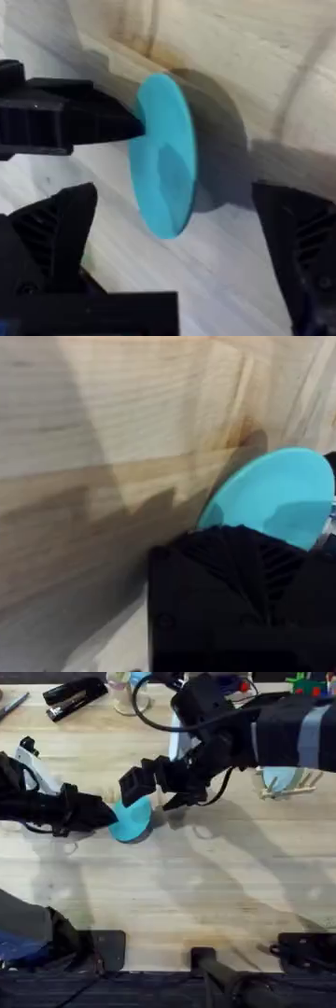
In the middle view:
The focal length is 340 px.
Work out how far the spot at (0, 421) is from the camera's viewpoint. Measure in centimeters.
7.0 cm.
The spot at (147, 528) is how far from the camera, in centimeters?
15.0 cm.
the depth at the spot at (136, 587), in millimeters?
166 mm.
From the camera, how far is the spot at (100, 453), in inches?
4.0 in.
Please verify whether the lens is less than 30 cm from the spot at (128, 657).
Yes.
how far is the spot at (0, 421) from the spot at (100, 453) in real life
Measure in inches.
1.4 in.
